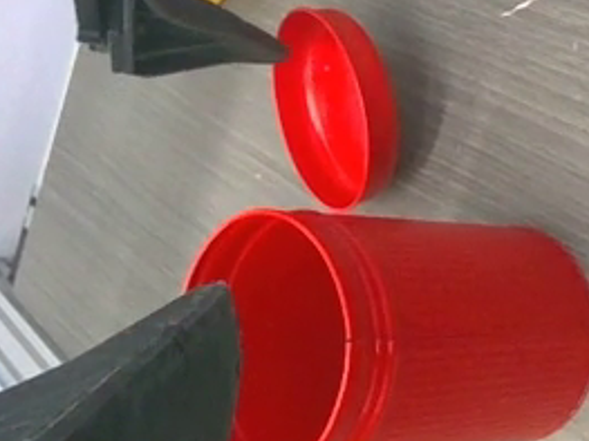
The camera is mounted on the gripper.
Question: What's the camera depth reading for point [245, 122] (meters)? A rough figure will do. Answer in JSON.
Answer: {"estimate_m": 0.65}

Question: Distance of point [303, 144] from the lens (meters)? A rough figure will do. Answer in JSON.
Answer: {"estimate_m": 0.57}

Question: what is distance between point [426, 283] and point [386, 258]
Use meters. A rough figure will do. Answer in JSON.
Answer: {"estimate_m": 0.02}

